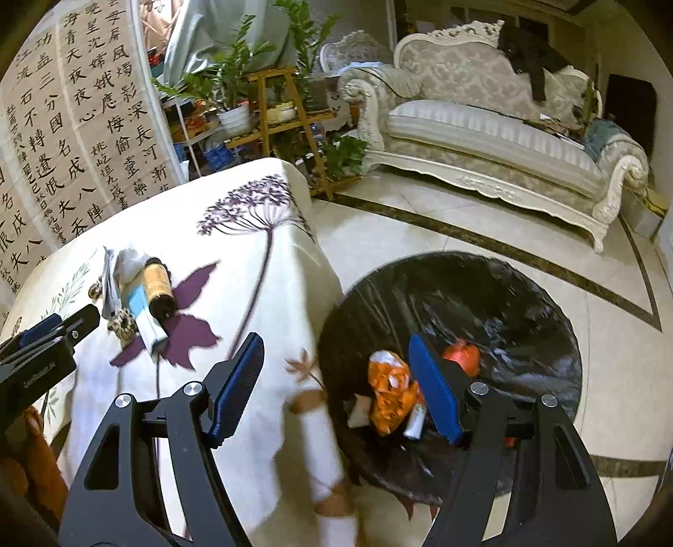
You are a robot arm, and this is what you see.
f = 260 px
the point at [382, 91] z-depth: 116.7 centimetres
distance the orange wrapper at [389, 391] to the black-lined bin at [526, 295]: 19.4 centimetres
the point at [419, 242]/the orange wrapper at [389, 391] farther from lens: The point at [419, 242]
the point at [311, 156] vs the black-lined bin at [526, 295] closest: The black-lined bin at [526, 295]
